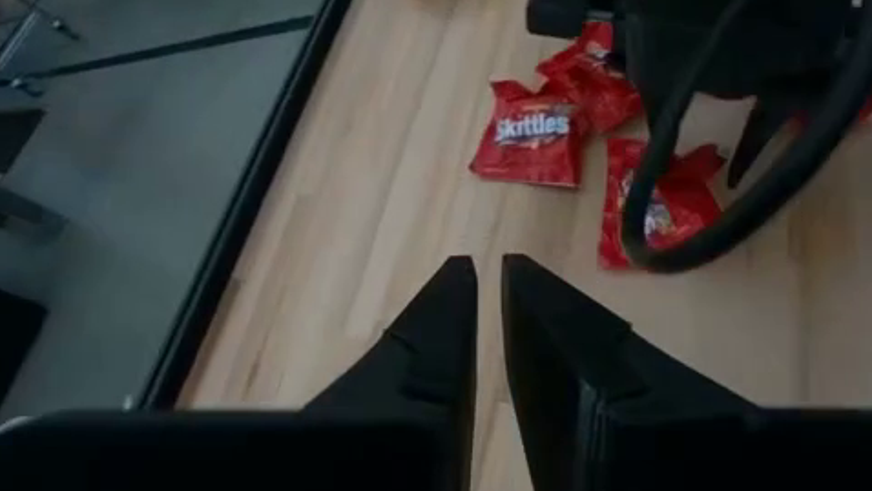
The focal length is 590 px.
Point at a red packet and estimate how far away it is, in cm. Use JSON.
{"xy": [528, 154], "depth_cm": 37.8}
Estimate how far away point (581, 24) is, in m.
0.279
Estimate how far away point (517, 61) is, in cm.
43.8
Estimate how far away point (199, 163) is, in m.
2.195
